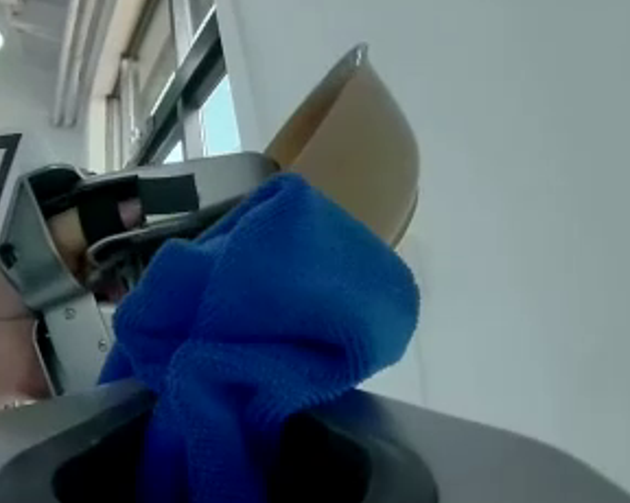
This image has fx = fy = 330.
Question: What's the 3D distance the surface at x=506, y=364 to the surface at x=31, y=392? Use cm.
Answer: 55.9

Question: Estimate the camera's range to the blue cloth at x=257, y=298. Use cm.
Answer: 8.1

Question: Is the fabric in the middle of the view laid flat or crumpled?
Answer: Crumpled

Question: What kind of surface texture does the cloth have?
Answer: Fuzzy and ribbed, like terry or microfibre

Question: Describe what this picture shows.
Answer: A bunched-up blue cloth sits in front of a grey mechanical gripper, with a tan curved object behind it, a plain pale wall to the right and windows at the upper left.

